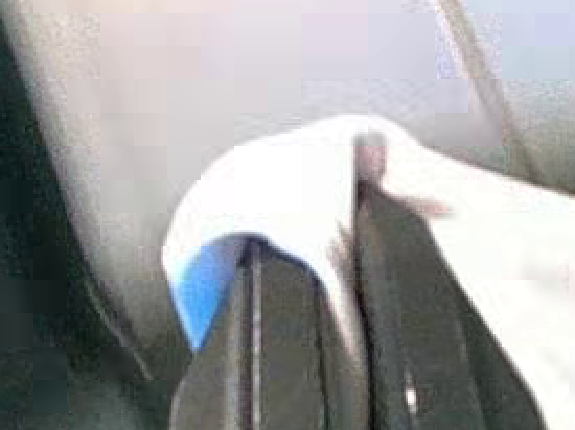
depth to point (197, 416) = 7.7 cm
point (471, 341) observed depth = 8.3 cm
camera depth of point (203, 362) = 8.2 cm
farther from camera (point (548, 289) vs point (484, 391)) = point (548, 289)
